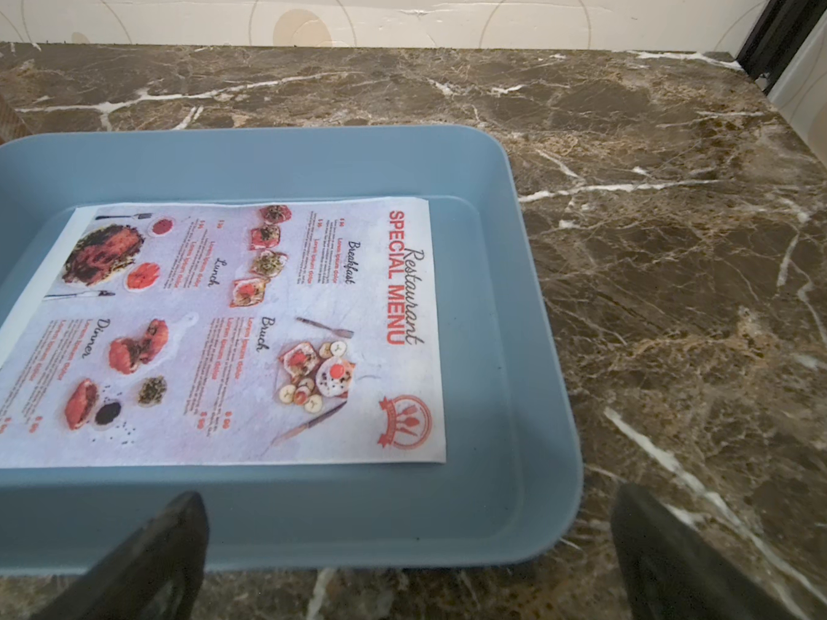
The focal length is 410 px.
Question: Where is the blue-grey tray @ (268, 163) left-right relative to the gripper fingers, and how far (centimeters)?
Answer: 8.1 centimeters left

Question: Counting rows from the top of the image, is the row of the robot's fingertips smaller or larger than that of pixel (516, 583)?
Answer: smaller

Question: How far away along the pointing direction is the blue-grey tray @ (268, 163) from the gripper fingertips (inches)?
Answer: about 6.7 inches

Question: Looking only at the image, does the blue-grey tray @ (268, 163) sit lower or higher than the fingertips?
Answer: higher

